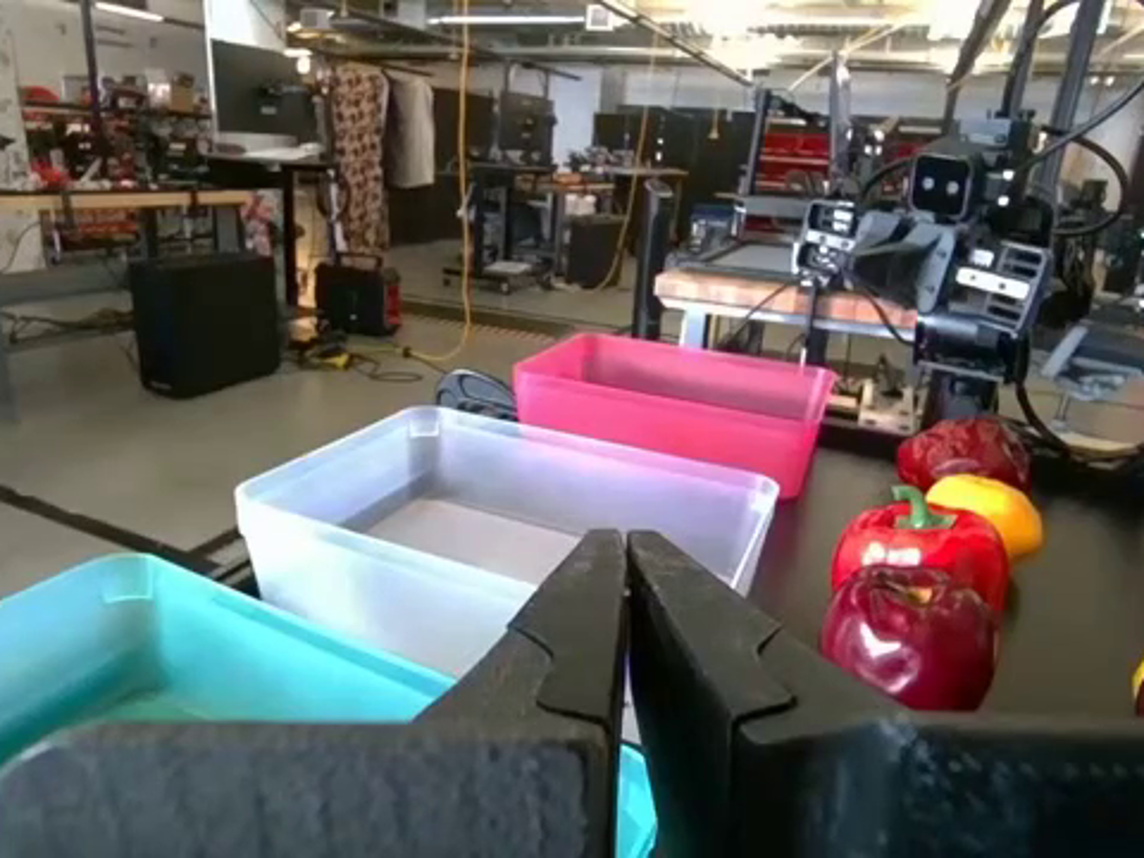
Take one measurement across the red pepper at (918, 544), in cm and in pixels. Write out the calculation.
Real span: about 7.8 cm
Edges: (843, 534), (1006, 556)
Span in pixels = sqrt((1006 - 843)^2 + (556 - 534)^2) = 164 px
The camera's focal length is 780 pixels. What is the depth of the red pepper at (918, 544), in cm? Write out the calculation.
Depth = focal length * real span / span in pixels = 780 * 7.8 / 164 = 37.1 cm
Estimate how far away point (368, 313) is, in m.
4.512
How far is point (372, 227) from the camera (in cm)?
503.2
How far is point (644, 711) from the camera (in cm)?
9.1
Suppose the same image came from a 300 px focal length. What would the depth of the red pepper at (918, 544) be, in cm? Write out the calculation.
Depth = focal length * real span / span in pixels = 300 * 7.8 / 164 = 14.3 cm
